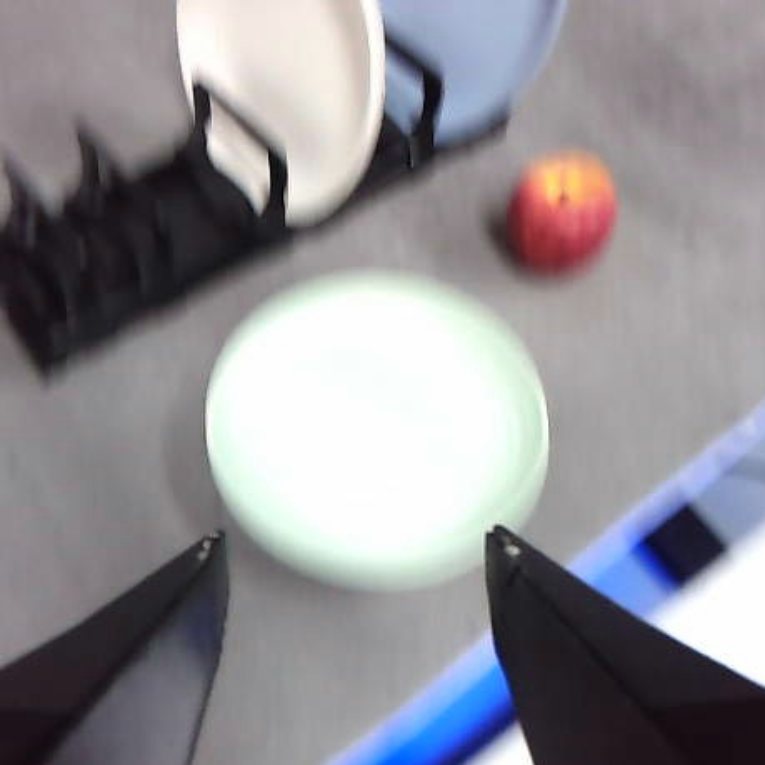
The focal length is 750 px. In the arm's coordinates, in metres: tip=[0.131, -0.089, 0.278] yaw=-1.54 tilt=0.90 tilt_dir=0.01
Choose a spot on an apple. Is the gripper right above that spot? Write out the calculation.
Apple: pixel (564, 207)
Where the gripper would land: (351, 750)
Offset right in the picture ≈ 0.139 m
Offset up in the picture ≈ 0.318 m
Picture right, in the arm's axes = (cos(yaw), sin(yaw)) = (cos(-1.54), sin(-1.54)) = (0.031, -1.000)
Picture up, in the arm's axes = (-sin(yaw), cos(yaw)) = (1.000, 0.031)
Move = offset right × picture right + offset up × picture up = 0.139 × (0.031, -1.000) + 0.318 × (1.000, 0.031) = (0.322, -0.129) m
New position = tip + move = (0.131, -0.089) + (0.322, -0.129) = (0.453, -0.218) m
Length of the move = √(0.322² + (-0.129)²) = 0.347 m
Lined up (within 0.02 m)? 0.347 ≥ 0.02, so no
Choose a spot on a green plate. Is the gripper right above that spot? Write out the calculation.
Green plate: pixel (377, 407)
Where the gripper would land: (351, 750)
Offset right in the picture ≈ 0.017 m
Offset up in the picture ≈ 0.191 m
Picture right, in the arm's axes = (cos(yaw), sin(yaw)) = (cos(-1.54), sin(-1.54)) = (0.031, -1.000)
Picture up, in the arm's axes = (-sin(yaw), cos(yaw)) = (1.000, 0.031)
Move = offset right × picture right + offset up × picture up = 0.017 × (0.031, -1.000) + 0.191 × (1.000, 0.031) = (0.192, -0.011) m
New position = tip + move = (0.131, -0.089) + (0.192, -0.011) = (0.323, -0.100) m
Length of the move = √(0.192² + (-0.011)²) = 0.192 m
Lined up (within 0.02 m)? 0.192 ≥ 0.02, so no
